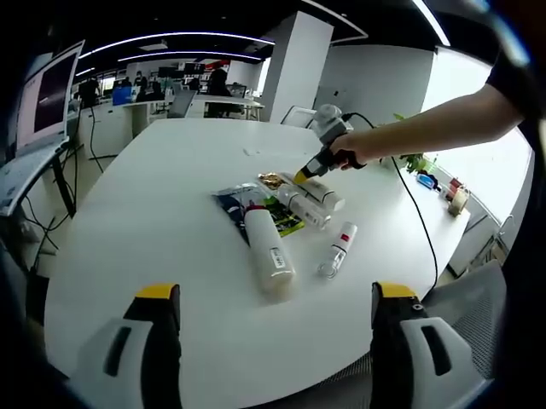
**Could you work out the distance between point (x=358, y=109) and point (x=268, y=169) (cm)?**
~295.4 centimeters

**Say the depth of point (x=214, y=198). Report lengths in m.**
Roughly 0.340 meters from the viewpoint.

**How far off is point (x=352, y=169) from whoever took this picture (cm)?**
That's 69.0 centimeters.

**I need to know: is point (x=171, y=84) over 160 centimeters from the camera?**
Yes.

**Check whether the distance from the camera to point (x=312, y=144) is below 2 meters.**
Yes.

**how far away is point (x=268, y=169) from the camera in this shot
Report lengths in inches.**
19.5 inches from the camera.

